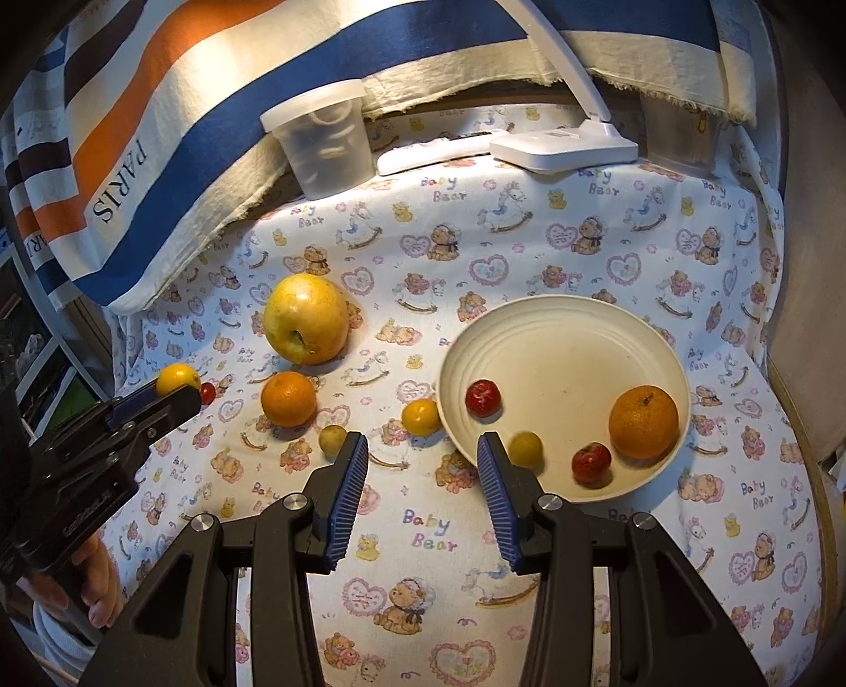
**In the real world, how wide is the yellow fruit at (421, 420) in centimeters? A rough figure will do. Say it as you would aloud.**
Three centimetres

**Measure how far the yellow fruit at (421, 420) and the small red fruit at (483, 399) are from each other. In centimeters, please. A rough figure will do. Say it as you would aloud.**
Five centimetres

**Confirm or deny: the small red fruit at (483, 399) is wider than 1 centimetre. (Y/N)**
Y

